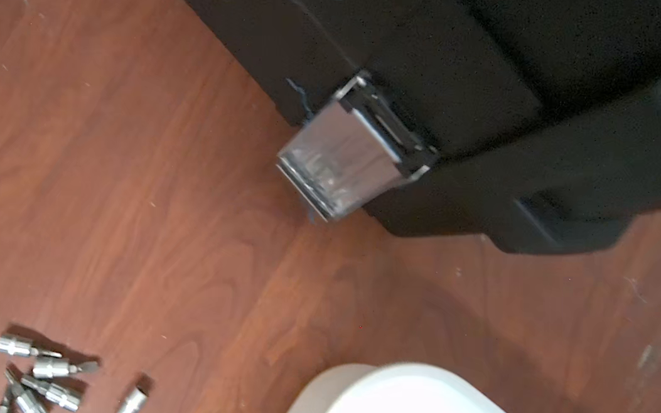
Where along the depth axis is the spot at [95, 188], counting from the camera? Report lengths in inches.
It's 8.6 in away.
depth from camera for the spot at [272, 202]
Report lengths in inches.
It's about 10.3 in away.
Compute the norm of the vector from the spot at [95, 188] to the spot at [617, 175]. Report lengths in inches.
approx 8.7 in
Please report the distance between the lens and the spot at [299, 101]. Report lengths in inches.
Roughly 9.4 in.
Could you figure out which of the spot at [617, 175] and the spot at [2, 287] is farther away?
That's the spot at [2, 287].
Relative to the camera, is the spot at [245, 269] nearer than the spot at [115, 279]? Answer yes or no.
No
